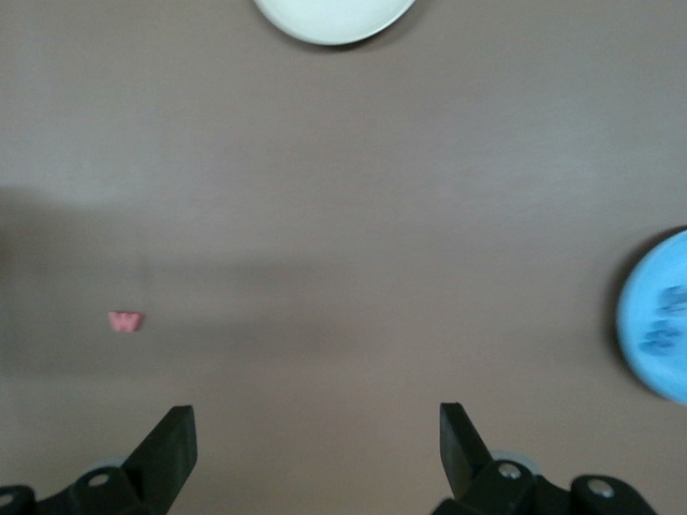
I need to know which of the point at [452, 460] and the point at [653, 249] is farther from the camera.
the point at [653, 249]

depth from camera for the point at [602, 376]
roughly 46.1 centimetres

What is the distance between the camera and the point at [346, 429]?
roughly 49.8 centimetres

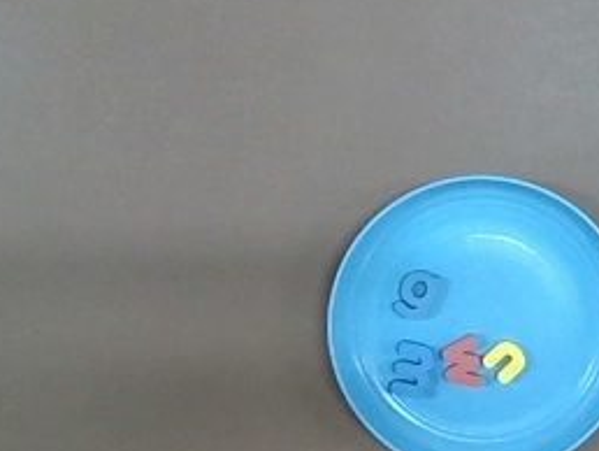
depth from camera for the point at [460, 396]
roughly 58.2 centimetres

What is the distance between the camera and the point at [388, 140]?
roughly 58.4 centimetres

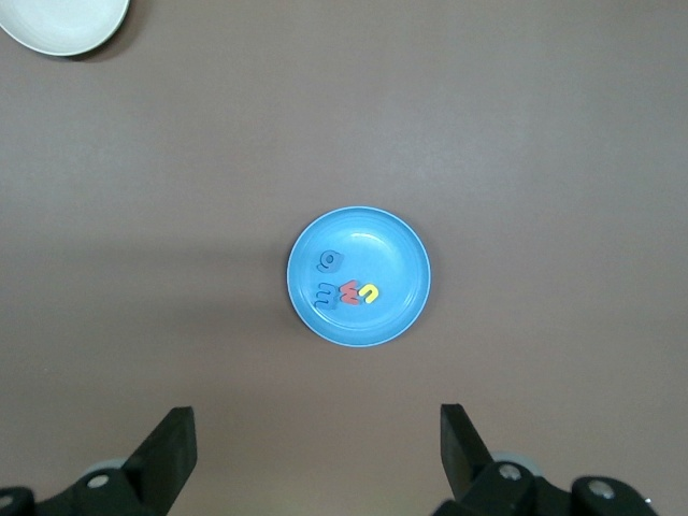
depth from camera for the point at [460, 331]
roughly 60.1 centimetres

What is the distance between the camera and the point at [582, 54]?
roughly 54.1 centimetres

